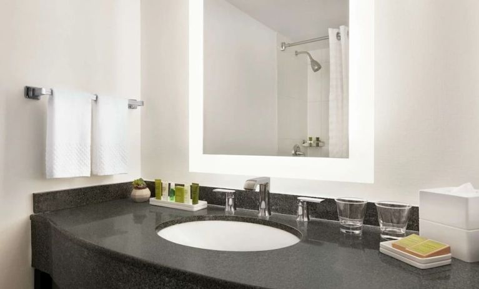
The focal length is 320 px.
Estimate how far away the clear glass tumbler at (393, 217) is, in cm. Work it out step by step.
Edge pixels: (393, 201), (393, 238)
Physical size ≈ 10.9 cm
Size in pixels = 238 - 201 = 37 px
Depth = focal length * physical size / size in pixels = 320 * 10.9 / 37 = 94.3 cm
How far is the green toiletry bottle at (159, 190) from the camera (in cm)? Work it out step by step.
Edge pixels: (158, 179), (158, 199)
Physical size ≈ 9.6 cm
Size in pixels = 199 - 179 = 20 px
Depth = focal length * physical size / size in pixels = 320 * 9.6 / 20 = 153.6 cm
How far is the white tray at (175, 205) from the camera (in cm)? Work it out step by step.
Edge pixels: (149, 203), (207, 206)
Physical size ≈ 25.4 cm
Size in pixels = sqrt((207 - 149)^2 + (206 - 203)^2) = 58 px
Depth = focal length * physical size / size in pixels = 320 * 25.4 / 58 = 140.1 cm
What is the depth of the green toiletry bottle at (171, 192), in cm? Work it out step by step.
Edge pixels: (171, 182), (171, 201)
Physical size ≈ 8.4 cm
Size in pixels = 201 - 182 = 19 px
Depth = focal length * physical size / size in pixels = 320 * 8.4 / 19 = 141.5 cm
